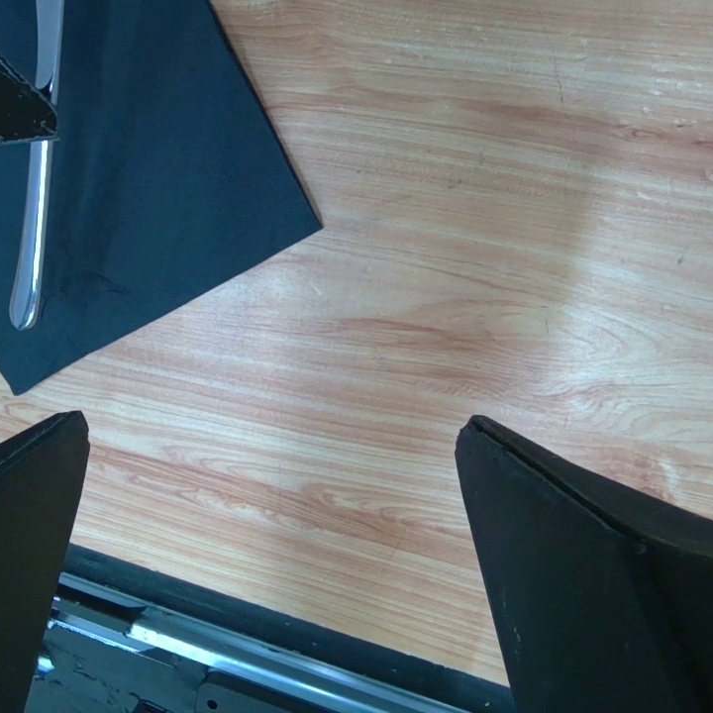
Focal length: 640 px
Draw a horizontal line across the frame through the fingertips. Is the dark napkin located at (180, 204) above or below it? above
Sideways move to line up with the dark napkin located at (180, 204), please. 4.1 cm left
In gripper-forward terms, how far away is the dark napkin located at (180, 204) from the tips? approx. 15.9 cm
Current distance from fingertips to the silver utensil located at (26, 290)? approx. 22.7 cm
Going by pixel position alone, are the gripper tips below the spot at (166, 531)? no
